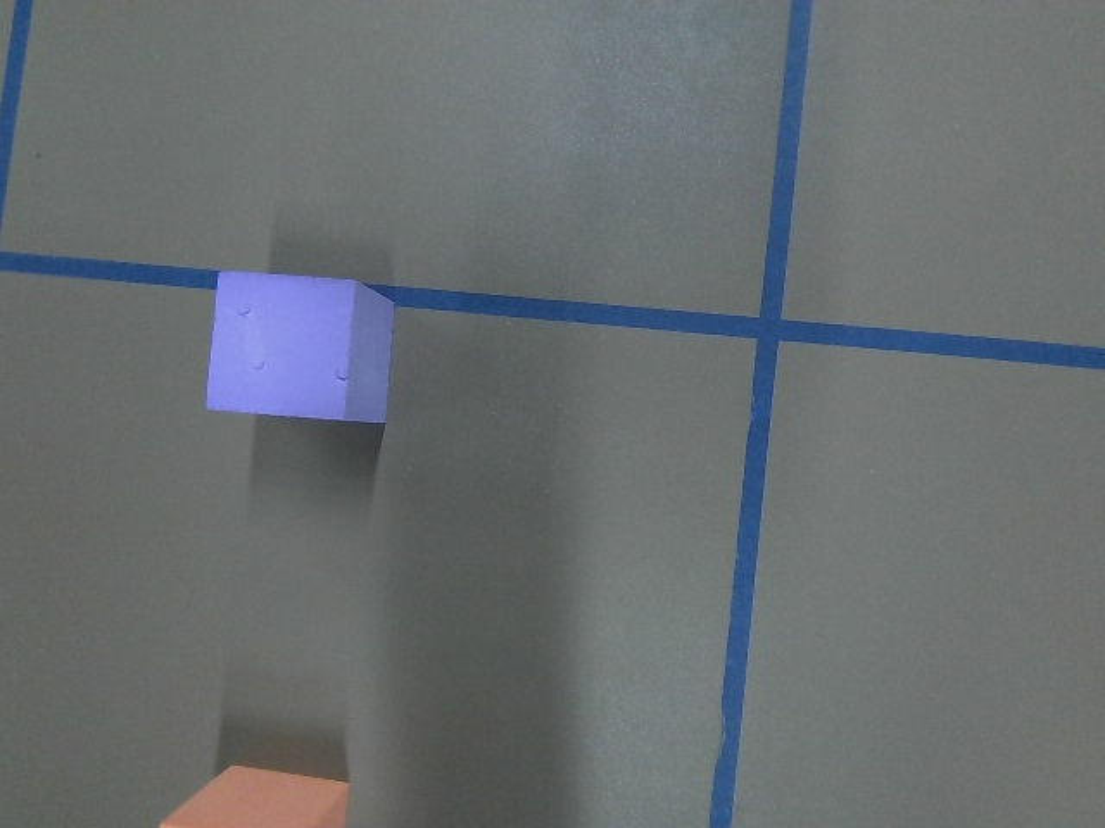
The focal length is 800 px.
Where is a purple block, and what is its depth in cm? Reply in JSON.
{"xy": [301, 344], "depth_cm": 33.9}
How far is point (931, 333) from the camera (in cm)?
37.8
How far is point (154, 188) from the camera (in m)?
0.41
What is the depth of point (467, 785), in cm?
38.5
